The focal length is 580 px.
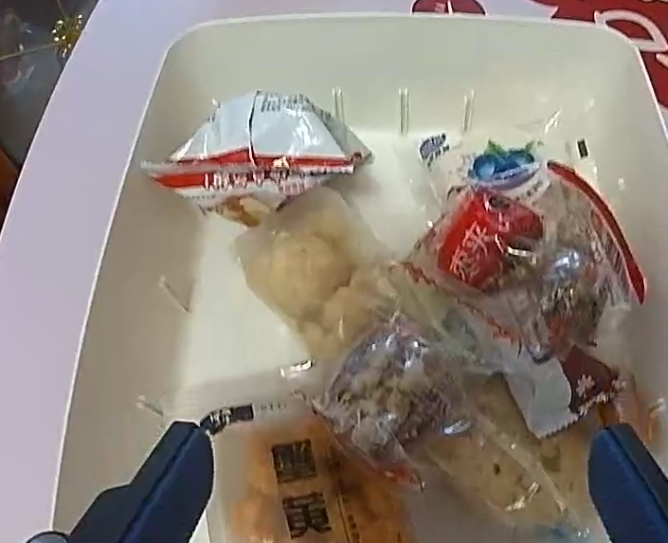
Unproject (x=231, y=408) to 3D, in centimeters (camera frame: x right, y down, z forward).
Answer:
(-4.3, 5.6, 23.3)

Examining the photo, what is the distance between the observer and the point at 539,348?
22.2 centimetres

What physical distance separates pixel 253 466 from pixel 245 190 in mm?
121

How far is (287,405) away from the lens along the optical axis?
0.767 ft

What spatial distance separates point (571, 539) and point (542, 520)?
0.016 metres

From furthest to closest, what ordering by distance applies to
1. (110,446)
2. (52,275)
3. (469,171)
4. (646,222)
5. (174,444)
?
(52,275) > (469,171) > (646,222) > (110,446) > (174,444)

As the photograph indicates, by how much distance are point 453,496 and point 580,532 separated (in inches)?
2.21

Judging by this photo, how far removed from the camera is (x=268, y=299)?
27.9cm

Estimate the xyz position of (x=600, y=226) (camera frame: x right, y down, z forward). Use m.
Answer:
(0.112, -0.020, 0.229)

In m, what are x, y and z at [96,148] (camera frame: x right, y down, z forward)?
(-0.163, -0.083, 0.369)

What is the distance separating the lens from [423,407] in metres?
0.207

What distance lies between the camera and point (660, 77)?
14.14 inches

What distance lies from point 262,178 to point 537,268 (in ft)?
0.415

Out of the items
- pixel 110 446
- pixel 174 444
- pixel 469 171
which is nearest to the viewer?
pixel 174 444

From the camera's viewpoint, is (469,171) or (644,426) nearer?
(644,426)

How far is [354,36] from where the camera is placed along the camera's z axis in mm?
286

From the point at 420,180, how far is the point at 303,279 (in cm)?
10.0

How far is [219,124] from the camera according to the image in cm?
26.0

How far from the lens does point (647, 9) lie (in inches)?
15.65

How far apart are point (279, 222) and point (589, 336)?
15.3 cm

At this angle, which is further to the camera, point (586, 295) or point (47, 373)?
point (47, 373)

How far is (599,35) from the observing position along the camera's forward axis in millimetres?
263
